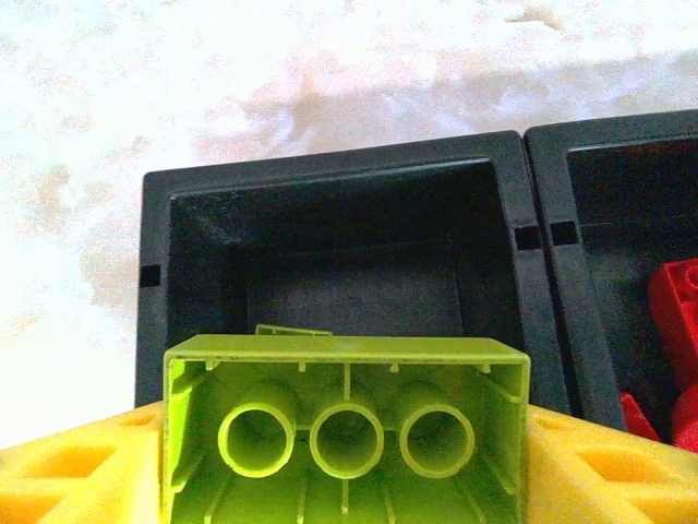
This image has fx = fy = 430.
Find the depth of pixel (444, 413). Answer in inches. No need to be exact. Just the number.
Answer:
3
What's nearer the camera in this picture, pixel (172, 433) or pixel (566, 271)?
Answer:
pixel (172, 433)
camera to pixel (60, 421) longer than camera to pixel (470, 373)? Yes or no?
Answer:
Yes
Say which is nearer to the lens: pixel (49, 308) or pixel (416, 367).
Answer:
pixel (416, 367)
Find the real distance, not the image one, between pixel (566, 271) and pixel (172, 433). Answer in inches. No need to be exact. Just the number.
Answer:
4
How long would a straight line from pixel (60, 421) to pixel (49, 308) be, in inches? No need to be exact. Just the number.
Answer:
2
